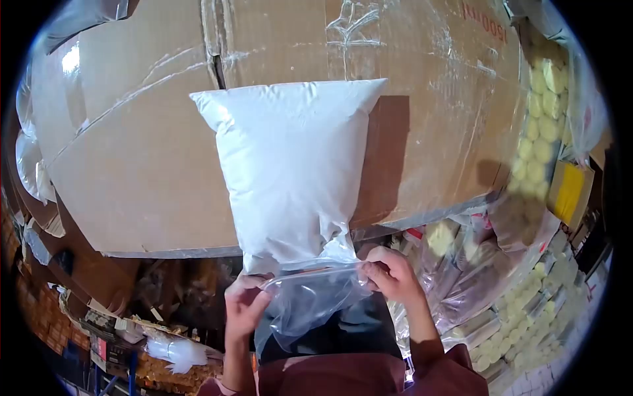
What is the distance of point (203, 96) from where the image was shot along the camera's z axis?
0.13 m

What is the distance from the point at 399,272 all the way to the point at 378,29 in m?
0.30

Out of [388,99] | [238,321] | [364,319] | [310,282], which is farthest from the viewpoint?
[364,319]

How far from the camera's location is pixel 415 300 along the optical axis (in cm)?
25.1

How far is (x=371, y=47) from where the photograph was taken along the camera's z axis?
15.2 cm

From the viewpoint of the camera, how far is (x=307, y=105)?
0.443 feet

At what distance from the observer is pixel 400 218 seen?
11.83 inches

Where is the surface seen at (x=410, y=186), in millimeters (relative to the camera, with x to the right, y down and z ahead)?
(146, -13, 263)

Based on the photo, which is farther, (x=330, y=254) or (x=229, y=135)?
(x=330, y=254)

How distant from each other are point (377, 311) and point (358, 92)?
1.614 feet

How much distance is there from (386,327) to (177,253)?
47.9 cm

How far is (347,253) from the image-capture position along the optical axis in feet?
0.77

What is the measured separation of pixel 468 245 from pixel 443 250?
8.29 inches

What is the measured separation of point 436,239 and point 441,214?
1.936 feet

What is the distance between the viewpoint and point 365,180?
9.73 inches

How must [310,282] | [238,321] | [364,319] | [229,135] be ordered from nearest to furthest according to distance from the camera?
1. [229,135]
2. [238,321]
3. [310,282]
4. [364,319]

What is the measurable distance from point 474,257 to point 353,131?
736 millimetres

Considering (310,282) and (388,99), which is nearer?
(388,99)

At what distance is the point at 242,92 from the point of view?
13.3 centimetres

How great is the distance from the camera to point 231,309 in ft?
0.81

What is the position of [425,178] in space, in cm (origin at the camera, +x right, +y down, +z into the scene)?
(17.1, -2.5, 26.0)

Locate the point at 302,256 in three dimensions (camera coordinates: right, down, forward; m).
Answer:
(-0.008, 0.082, 0.264)
